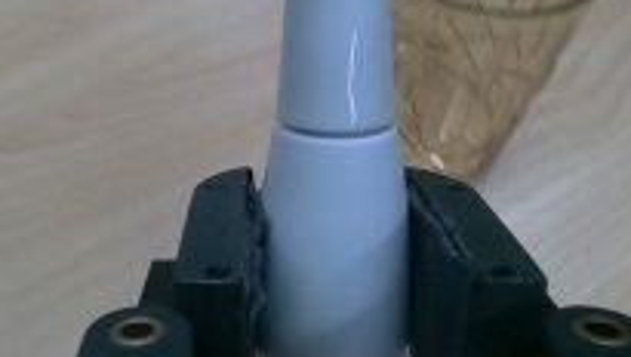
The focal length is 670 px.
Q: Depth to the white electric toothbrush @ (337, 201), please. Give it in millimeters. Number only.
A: 92
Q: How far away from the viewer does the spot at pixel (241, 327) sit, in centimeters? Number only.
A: 7.6
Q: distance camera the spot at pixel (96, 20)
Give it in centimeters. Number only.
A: 30.5
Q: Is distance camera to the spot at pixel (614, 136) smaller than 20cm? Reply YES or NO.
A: NO
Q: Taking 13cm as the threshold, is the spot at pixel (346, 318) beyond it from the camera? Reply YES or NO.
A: NO
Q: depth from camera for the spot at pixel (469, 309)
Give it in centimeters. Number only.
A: 7.7
